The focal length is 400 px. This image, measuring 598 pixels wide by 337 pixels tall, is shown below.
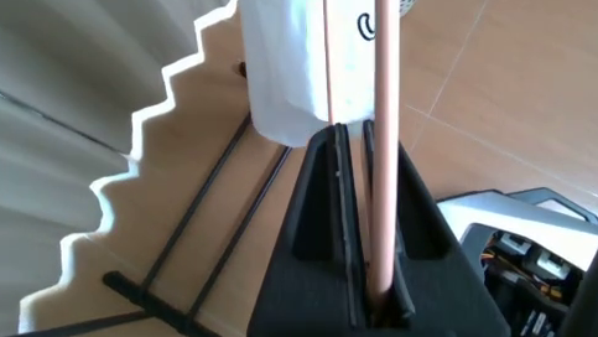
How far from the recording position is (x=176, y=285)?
118.0 centimetres

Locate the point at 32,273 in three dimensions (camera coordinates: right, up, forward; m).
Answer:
(-0.713, -0.281, 1.121)

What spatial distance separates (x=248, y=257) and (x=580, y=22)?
1310 millimetres

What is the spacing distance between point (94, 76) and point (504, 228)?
1021 mm

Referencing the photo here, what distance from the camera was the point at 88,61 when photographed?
933 mm

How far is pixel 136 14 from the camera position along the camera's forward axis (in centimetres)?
97.3

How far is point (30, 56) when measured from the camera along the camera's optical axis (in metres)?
0.807

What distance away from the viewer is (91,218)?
1220mm

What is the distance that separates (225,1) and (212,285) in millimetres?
866

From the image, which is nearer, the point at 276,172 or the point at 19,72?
the point at 19,72

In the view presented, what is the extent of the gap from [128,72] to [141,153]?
30.8 centimetres

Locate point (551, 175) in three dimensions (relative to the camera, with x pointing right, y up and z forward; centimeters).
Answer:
(75.7, -2.1, 115.7)

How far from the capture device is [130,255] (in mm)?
1210

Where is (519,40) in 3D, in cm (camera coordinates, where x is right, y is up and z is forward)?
(72.9, 42.4, 127.1)

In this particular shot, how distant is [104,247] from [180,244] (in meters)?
0.227

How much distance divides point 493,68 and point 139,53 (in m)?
1.065

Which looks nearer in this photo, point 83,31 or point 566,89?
point 83,31

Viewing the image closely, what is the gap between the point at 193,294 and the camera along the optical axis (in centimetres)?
116.8

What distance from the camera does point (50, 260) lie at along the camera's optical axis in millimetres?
1163

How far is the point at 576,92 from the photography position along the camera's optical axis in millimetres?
1207
